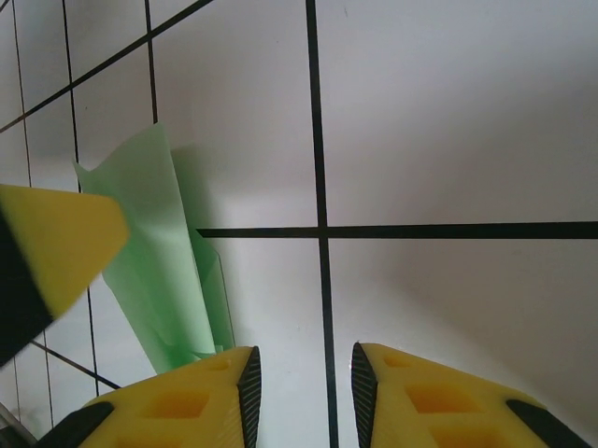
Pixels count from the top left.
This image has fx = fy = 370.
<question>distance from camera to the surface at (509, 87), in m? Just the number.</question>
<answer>0.090</answer>
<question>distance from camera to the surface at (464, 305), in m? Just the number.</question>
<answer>0.101</answer>
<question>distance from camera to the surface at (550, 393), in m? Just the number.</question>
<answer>0.090</answer>
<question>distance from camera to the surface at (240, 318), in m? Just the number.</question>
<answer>0.158</answer>
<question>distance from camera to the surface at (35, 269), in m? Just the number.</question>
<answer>0.089</answer>
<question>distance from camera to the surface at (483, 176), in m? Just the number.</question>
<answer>0.095</answer>
